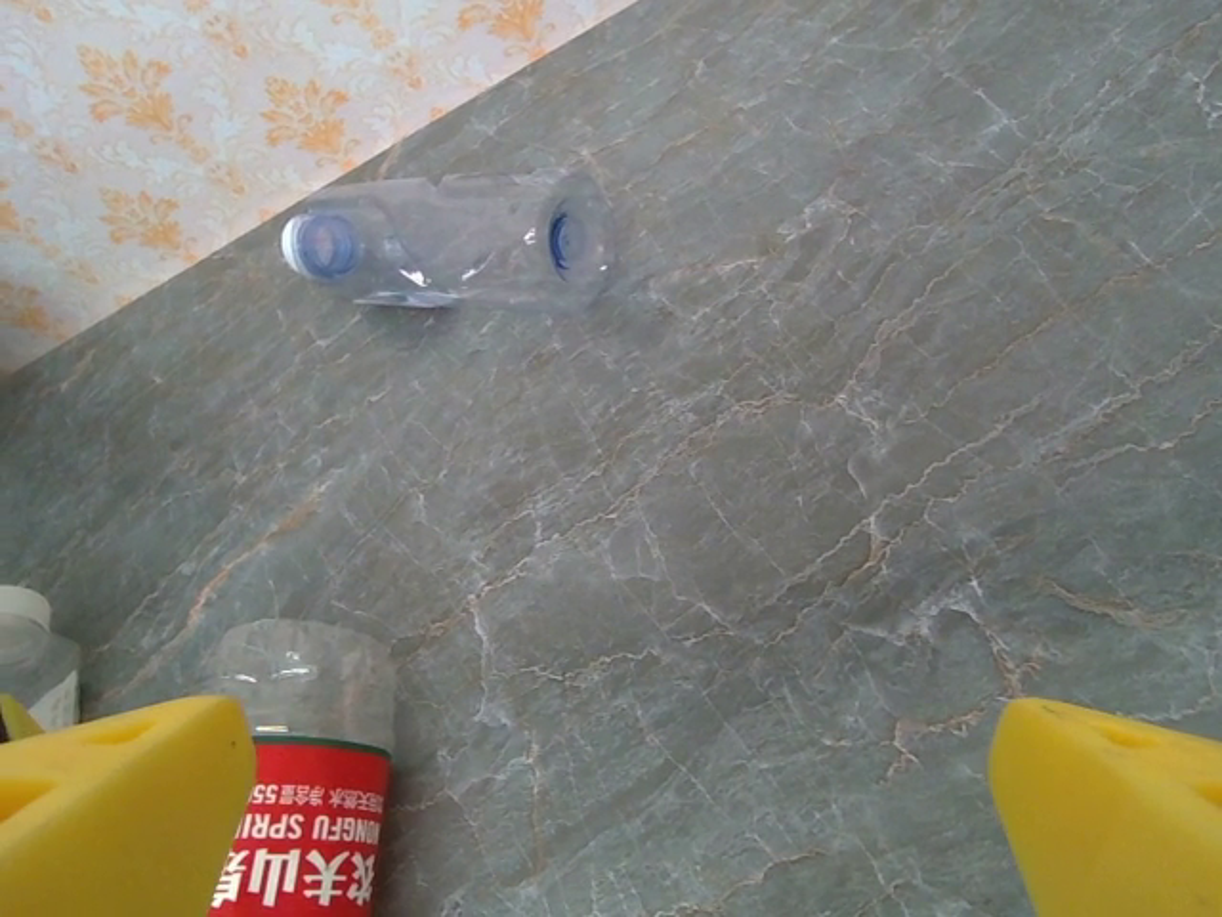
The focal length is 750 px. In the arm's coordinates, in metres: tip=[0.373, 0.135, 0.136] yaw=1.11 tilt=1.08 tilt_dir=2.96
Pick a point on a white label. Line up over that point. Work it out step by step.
White label: pixel (58, 711)
Where the gripper would land: (847, 819)
Gap right in the image ≈ -0.349 m
Gap up in the image ≈ 0.060 m
Image right, in the arm's axes = (cos(yaw), sin(yaw)) = (cos(1.11), sin(1.11)) = (0.445, 0.896)
Image up, in the arm's axes = (-sin(yaw), cos(yaw)) = (-0.896, 0.445)
Move = gap right × image right + gap up × image up = -0.349 × (0.445, 0.896) + 0.060 × (-0.896, 0.445) = (-0.209, -0.286) m
Goal = tip + move = (0.373, 0.135) + (-0.209, -0.286) = (0.164, -0.151) m
Length of the move = √((-0.209)² + (-0.286)²) = 0.354 m
Already lined up (within 0.02 m)? 0.354 ≥ 0.02, so no
